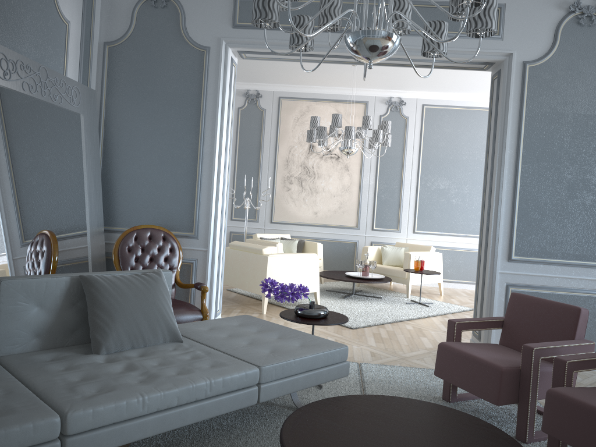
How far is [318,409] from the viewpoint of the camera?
2.07 m

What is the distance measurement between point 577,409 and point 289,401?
1357mm

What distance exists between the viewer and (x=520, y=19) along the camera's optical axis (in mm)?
3697

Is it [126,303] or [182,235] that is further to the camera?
[182,235]

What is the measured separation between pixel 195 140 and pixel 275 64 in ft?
9.32

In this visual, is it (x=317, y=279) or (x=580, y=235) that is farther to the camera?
(x=317, y=279)

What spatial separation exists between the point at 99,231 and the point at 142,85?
1.15 metres

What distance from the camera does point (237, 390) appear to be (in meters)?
2.08

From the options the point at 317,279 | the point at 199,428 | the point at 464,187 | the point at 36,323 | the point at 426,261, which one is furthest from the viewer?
the point at 464,187

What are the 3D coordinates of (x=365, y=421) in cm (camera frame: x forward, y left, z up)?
(199, -26, -80)

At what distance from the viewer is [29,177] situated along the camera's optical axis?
2.97 meters

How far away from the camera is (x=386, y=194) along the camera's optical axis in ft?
24.3

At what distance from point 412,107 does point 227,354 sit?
19.1 ft

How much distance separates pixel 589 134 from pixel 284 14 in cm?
237

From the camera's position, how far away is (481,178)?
287 inches

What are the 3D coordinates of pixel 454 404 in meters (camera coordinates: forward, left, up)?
(2.84, -0.86, -1.05)

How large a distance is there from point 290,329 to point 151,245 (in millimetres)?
1358

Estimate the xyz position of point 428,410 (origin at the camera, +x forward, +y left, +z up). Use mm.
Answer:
(2134, -540, -811)

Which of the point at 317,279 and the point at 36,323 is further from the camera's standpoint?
the point at 317,279

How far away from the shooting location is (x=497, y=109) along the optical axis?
3.80 m

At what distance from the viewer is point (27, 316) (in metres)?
2.13

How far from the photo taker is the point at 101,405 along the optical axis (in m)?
1.66

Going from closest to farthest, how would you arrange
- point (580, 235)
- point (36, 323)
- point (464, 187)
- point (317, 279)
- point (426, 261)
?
point (36, 323), point (580, 235), point (317, 279), point (426, 261), point (464, 187)
